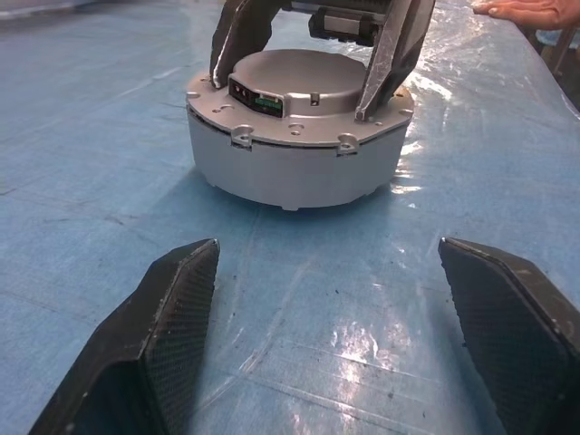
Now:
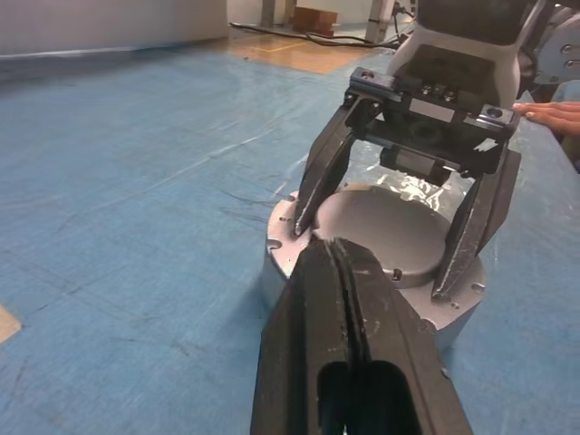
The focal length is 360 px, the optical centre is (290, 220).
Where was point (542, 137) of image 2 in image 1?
[505, 29]
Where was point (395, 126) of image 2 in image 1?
out of view
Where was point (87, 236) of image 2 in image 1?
[23, 151]
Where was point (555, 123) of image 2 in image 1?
[519, 15]
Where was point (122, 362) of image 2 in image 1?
[55, 236]
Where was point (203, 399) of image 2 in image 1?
[134, 252]
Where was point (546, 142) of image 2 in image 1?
[509, 32]
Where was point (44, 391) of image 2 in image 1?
out of view
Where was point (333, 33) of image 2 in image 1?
out of view
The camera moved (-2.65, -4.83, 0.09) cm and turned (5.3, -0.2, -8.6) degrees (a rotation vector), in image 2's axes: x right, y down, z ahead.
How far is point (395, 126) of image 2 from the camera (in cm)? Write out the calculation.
Match in image 1: out of view, so can't triangulate
Depth by eye ≈ 18.0 cm
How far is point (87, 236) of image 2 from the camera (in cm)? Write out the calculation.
Match in image 1: (23, 151)
Lens distortion: small
With the camera's turn undone = (23, 151) rotated by (-5.3, 0.2, 8.6) degrees = (40, 147)
Parallax in y = 147 - 236 = -89 px
Pixels from centre = 147 - 220 = -73 px
Depth = (focal length · move down - pixels from centre · move ahead) / parallax = (360 · (-4.83) - (-73) · 0.09) / (-89) = (-1738.8 - (-6.57)) / (-89) = -1732.23 / (-89) = 19.5 cm
